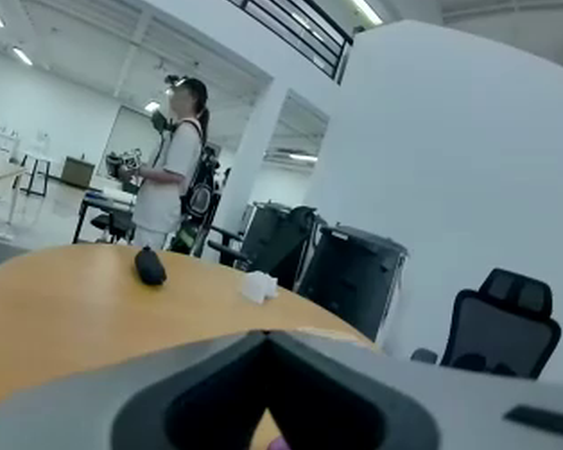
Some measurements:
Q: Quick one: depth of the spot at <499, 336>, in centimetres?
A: 99.8 cm
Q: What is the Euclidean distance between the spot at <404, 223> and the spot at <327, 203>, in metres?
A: 0.940 m
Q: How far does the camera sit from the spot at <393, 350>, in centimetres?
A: 210.7 cm
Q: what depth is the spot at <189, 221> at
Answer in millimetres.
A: 1530 mm
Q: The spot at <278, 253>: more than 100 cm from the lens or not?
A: yes
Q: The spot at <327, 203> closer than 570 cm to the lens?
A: yes
